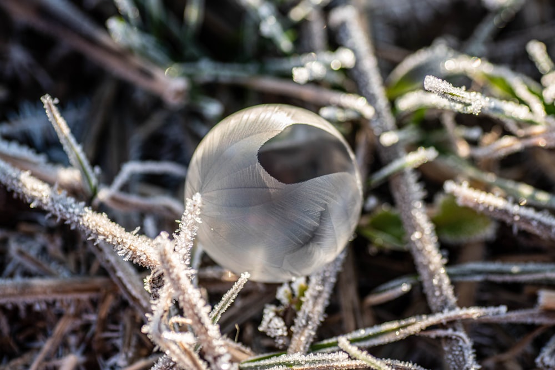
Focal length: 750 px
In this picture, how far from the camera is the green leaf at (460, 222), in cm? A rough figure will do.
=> It's 16 cm away.
